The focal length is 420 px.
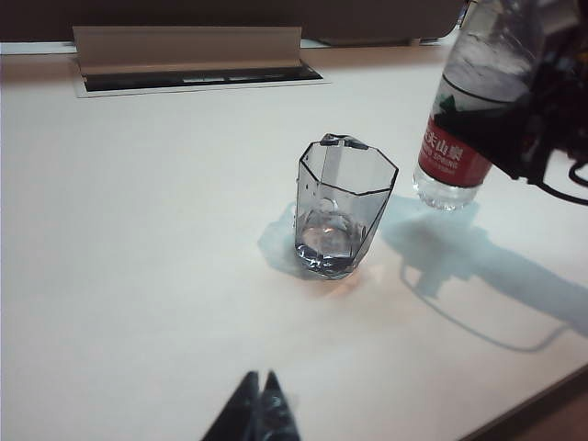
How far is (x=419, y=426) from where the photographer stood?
0.29 m

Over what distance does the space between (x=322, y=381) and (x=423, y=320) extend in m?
0.11

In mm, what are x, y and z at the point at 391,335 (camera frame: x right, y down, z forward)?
(74, 94, 343)

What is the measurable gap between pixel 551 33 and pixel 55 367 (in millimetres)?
412

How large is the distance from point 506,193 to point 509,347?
0.25 metres

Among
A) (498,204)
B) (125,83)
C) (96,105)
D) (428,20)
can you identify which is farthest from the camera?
(428,20)

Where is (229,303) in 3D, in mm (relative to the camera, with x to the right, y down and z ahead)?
(-60, 68, 344)

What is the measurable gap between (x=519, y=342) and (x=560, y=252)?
15.8 cm

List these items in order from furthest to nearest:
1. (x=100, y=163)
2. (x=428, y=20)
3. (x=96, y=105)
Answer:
(x=428, y=20) > (x=96, y=105) > (x=100, y=163)

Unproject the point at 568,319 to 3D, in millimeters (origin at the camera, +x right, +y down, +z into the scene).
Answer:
(246, 90, 387)

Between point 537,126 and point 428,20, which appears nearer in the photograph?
point 537,126

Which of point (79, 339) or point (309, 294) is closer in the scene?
point (79, 339)

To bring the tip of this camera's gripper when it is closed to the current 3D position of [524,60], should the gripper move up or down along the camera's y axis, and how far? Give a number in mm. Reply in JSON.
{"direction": "up", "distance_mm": 155}

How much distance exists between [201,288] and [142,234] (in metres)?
0.09

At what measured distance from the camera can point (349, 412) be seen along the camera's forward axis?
0.953 feet

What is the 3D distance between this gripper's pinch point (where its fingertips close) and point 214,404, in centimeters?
21.0

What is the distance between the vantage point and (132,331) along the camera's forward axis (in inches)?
12.31

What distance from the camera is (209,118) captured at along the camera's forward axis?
57.1 centimetres

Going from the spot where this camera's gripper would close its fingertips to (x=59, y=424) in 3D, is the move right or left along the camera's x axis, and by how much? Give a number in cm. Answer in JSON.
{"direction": "left", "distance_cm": 14.0}

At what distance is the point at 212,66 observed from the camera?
27.77 inches

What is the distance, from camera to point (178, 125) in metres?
0.54

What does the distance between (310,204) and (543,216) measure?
1.091 ft

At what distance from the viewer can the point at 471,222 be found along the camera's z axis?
1.565 ft

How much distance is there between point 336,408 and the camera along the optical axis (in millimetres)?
291

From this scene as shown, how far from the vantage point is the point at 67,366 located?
0.936 ft

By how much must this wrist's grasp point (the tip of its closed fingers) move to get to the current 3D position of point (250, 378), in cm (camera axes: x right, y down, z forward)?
(-2.7, 7.3, 20.1)

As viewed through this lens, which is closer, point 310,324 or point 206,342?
point 206,342
